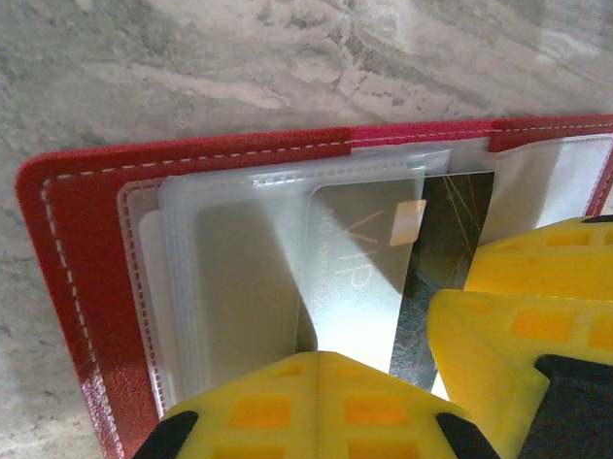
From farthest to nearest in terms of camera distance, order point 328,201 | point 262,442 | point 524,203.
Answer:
point 524,203 > point 328,201 > point 262,442

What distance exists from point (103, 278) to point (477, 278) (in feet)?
0.310

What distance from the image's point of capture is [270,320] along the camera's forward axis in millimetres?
87

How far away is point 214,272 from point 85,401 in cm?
4.0

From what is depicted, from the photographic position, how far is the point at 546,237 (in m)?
0.104

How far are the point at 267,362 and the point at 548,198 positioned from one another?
9.8 cm

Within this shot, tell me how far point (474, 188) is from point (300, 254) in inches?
1.92

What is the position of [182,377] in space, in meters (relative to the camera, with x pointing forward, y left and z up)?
(0.086, 0.028, -0.033)

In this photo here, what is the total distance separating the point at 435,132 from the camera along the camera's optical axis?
0.296 ft

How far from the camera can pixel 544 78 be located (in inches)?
3.94

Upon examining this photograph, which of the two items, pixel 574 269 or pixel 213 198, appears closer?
pixel 213 198

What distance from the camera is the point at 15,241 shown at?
0.065 metres

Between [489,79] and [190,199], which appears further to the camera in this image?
[489,79]

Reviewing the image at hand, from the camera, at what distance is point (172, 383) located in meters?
0.086

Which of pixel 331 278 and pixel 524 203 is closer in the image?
pixel 331 278

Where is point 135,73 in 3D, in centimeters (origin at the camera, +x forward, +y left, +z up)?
(6.2, 2.8, 2.5)

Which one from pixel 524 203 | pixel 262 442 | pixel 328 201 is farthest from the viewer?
pixel 524 203

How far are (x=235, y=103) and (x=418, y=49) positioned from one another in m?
0.041

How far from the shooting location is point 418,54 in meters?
0.081

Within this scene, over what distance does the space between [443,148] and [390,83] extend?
0.070 ft

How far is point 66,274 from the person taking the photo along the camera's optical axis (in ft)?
0.224

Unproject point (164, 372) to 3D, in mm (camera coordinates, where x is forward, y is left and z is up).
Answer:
(84, 31, -32)

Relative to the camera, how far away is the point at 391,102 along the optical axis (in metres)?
0.084
